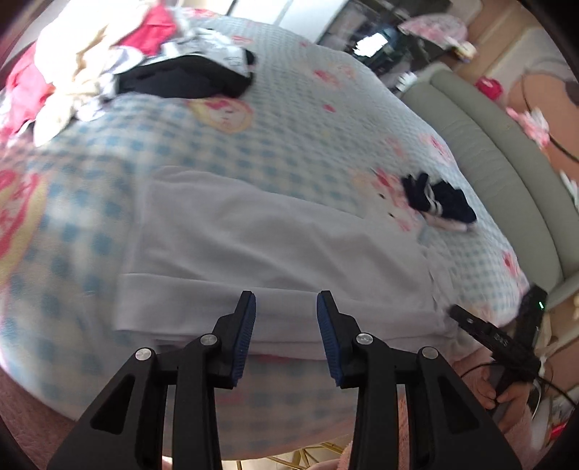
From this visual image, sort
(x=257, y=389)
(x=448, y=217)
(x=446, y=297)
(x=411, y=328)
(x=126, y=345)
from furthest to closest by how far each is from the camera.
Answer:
(x=448, y=217), (x=446, y=297), (x=411, y=328), (x=257, y=389), (x=126, y=345)

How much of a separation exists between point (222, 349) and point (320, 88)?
68.9cm

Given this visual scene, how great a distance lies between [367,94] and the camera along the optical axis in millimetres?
748

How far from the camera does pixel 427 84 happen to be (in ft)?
3.169

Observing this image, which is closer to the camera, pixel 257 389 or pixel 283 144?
pixel 257 389

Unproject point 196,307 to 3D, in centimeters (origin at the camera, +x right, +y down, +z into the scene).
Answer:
(-5.0, 3.8, 11.6)

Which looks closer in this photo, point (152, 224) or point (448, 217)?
point (152, 224)

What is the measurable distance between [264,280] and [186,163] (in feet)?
0.441

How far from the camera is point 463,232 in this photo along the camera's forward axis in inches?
16.43

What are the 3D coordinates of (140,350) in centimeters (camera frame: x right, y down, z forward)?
(-5.4, 4.2, 6.4)

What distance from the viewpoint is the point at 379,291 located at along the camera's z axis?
0.191 m

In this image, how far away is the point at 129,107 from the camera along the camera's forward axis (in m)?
0.198

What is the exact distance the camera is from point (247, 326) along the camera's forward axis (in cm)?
9.2

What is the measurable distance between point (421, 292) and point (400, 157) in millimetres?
451

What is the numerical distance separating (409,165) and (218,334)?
2.138 ft

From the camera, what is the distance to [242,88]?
32.5cm

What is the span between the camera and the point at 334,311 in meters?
0.096

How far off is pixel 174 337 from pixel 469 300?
45.9 cm

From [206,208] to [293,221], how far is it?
2.57 inches

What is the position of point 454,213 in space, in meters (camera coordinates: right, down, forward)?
(0.383, -0.060, 0.391)

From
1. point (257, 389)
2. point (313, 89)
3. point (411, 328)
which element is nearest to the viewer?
point (257, 389)

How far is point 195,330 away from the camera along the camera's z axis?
4.38 inches

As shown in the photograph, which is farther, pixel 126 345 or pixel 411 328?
pixel 411 328
